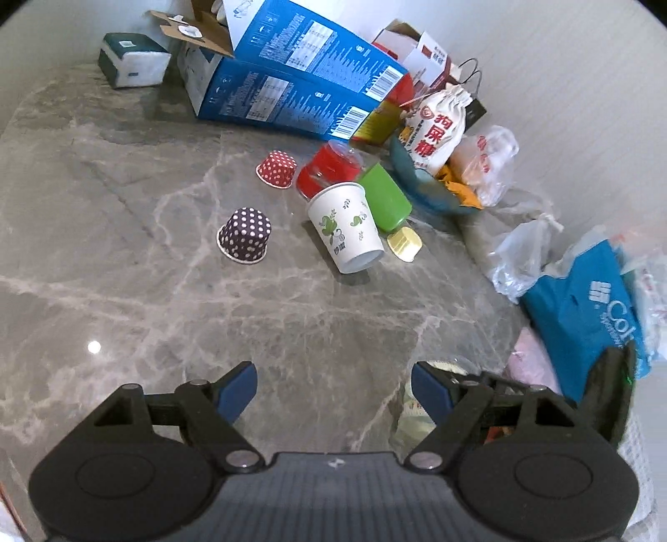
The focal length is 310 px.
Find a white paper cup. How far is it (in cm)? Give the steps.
Location: (339, 213)
Opposite edges: (330, 186), (358, 270)
Span in pixels = √((358 - 330)² + (270 - 186)²) = 89 px
Real span ≈ 9.2 cm
Depth = focal length · real span / span in pixels = 310 · 9.2 / 89 = 32.0 cm
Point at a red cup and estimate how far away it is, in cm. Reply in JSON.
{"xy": [337, 162], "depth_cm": 33.5}
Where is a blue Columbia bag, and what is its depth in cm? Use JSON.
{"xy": [582, 313], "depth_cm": 49.6}
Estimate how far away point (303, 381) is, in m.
0.232
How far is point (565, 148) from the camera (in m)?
0.646
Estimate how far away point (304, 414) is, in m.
0.216
